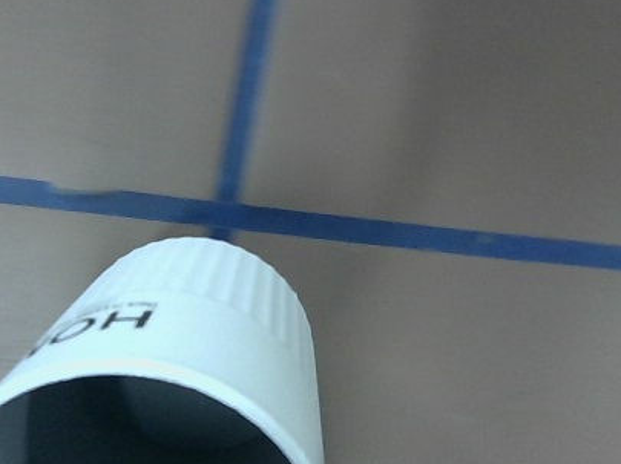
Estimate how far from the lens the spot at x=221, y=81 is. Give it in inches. 10.3
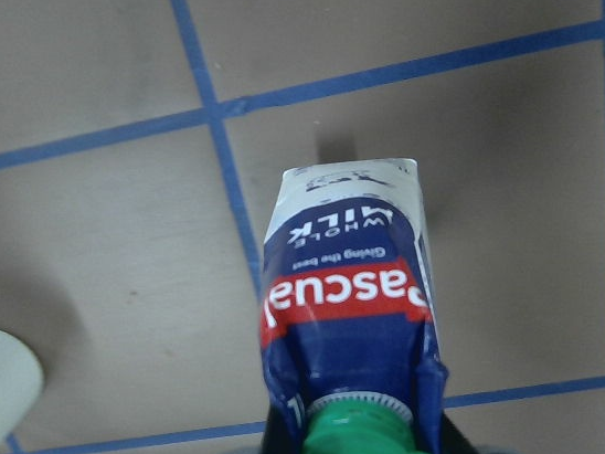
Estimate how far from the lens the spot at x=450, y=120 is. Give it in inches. 12.3
